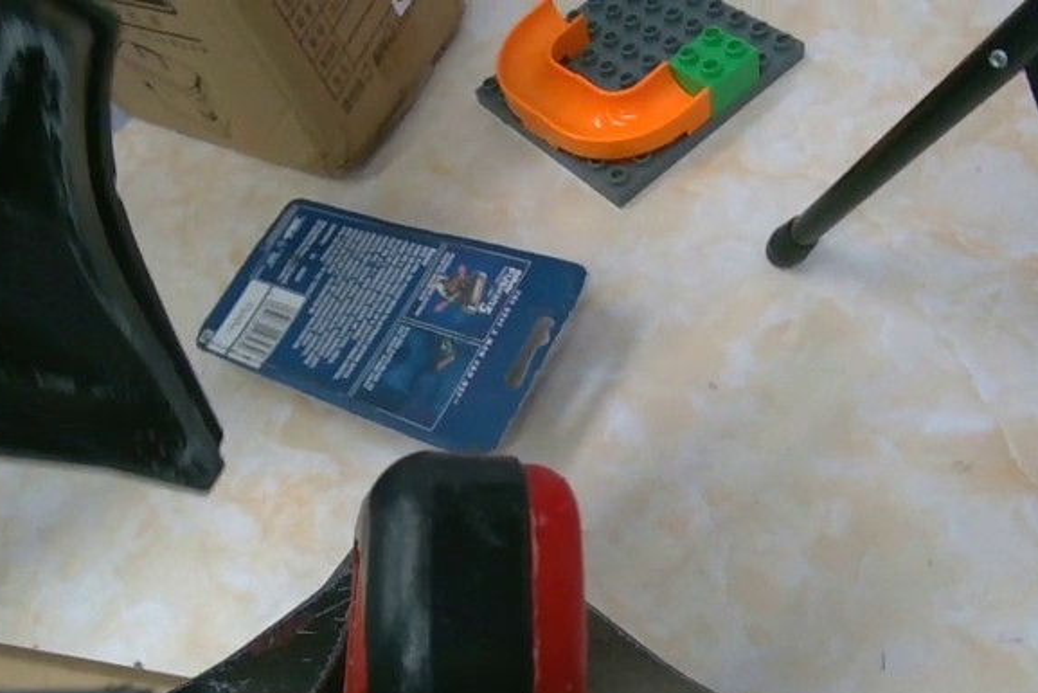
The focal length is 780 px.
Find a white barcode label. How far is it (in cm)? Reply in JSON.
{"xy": [261, 315], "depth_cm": 41.3}
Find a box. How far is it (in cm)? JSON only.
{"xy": [283, 80], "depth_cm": 39.4}
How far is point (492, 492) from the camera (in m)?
0.077
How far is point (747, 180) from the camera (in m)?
0.384
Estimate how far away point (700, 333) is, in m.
0.356
